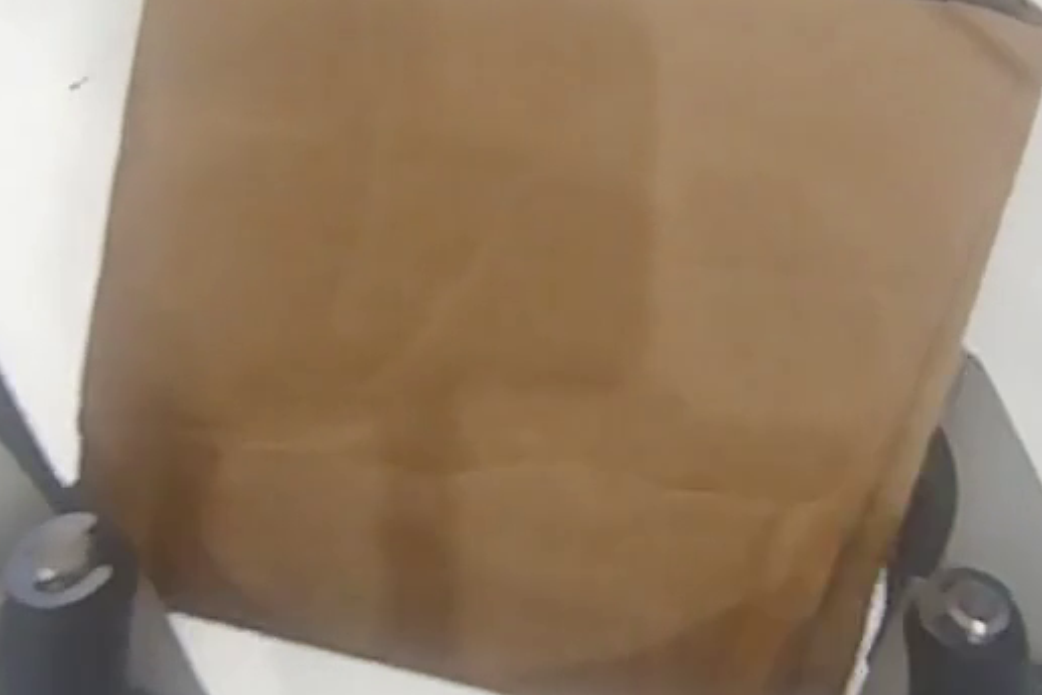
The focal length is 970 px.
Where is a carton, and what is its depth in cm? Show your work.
Location: (567, 228)
Edges: (120, 145), (949, 386)
Span in the image = √((949 − 120)² + (386 − 145)²) = 863 px
True span ≈ 8.1 cm
Depth = focal length × true span ÷ span in the image = 970 × 8.1 ÷ 863 = 9.1 cm
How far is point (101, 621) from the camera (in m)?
0.078
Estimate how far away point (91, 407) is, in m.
0.095
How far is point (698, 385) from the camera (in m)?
0.092
